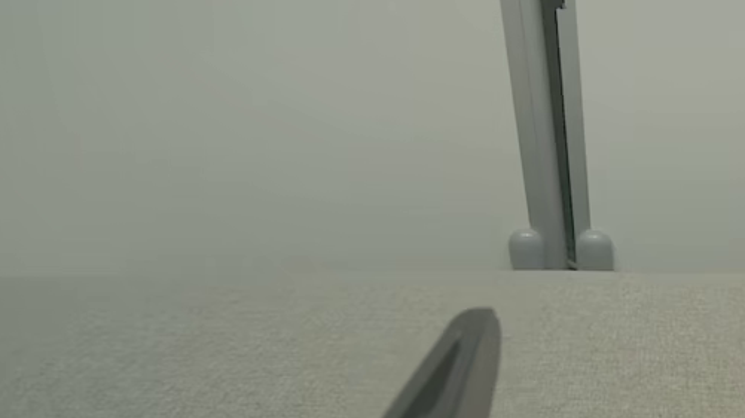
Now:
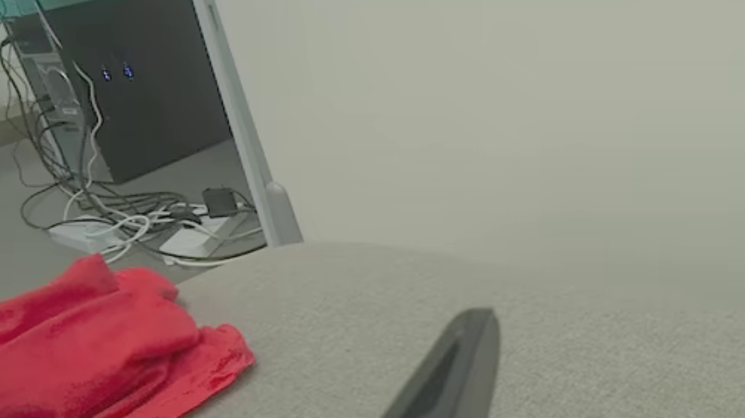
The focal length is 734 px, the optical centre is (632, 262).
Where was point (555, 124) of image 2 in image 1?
[121, 123]
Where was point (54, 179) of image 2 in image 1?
out of view
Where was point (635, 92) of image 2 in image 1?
[204, 80]
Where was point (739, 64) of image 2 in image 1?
[306, 43]
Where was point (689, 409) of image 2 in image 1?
[210, 362]
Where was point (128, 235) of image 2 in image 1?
out of view
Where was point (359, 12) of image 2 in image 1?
out of view
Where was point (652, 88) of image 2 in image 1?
[221, 74]
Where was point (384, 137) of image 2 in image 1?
out of view
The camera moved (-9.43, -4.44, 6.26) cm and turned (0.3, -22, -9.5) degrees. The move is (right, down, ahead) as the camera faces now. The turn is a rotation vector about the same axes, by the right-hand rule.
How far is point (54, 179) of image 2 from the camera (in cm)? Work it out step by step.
Match in image 1: out of view, so can't triangulate
Depth ≈ 215.5 cm
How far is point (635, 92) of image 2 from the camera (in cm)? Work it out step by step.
Match in image 1: (204, 80)
Lens distortion: small
With the camera's turn undone = (204, 80) rotated by (-0.3, 22, 9.5) degrees = (554, 68)
Parallax in x = 554 - 635 = -81 px
Pixels from centre = 554 - 632 = -78 px
Depth = (focal length · move right - pixels from centre · move ahead) / parallax = (734 · (-9.43) - (-78) · 6.26) / (-81) = (-6921.62 - (-488.28)) / (-81) = -6433.34 / (-81) = 79.4 cm
